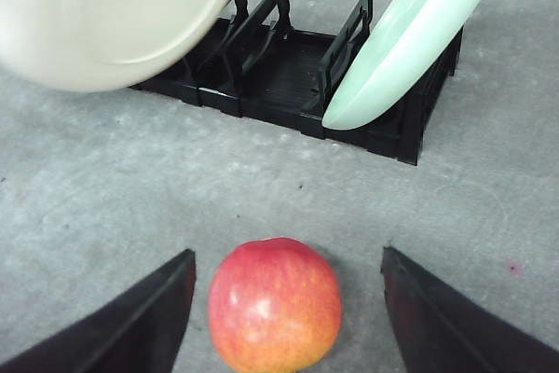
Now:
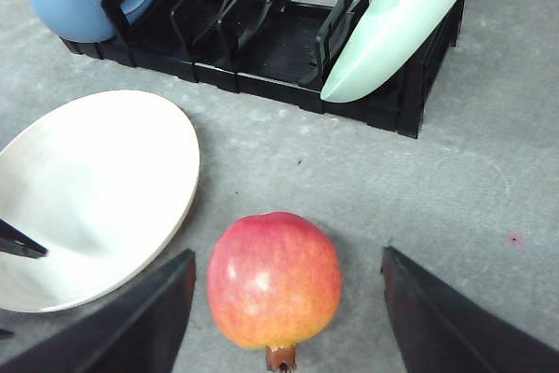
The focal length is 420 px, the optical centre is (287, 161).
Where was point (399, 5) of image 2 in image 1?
[399, 41]
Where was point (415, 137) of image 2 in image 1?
[415, 164]
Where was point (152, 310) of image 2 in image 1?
on the gripper
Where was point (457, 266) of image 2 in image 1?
hidden
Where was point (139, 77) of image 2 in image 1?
[144, 100]
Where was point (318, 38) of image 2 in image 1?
[320, 68]
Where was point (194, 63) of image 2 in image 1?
[198, 88]
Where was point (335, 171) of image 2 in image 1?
[336, 196]
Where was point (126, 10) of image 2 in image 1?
hidden
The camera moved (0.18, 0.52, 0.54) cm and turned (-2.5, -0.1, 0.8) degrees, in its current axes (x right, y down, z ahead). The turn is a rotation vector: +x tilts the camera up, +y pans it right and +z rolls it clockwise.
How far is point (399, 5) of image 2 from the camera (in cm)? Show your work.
In image 1: (399, 41)
Lens distortion: small
Corrected for the turn = (399, 41) rotated by (2.5, 0.1, -0.8) degrees = (399, 19)
Parallax in y = 19 - 5 = 14 px
Pixels from centre = 19 - 161 = -142 px
Depth = (focal length * move down - pixels from centre * move ahead) / parallax = (420 * 0.52 - (-142) * 0.54) / 14 = (218.4 - (-76.68)) / 14 = 295.08 / 14 = 21.1 cm
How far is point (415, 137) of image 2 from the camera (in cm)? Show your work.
In image 1: (415, 164)
Lens distortion: small
Corrected for the turn = (415, 164) rotated by (2.5, 0.1, -0.8) degrees = (416, 144)
Parallax in y = 144 - 137 = 7 px, too small to triangulate
Estimated depth ~ 32.8 cm
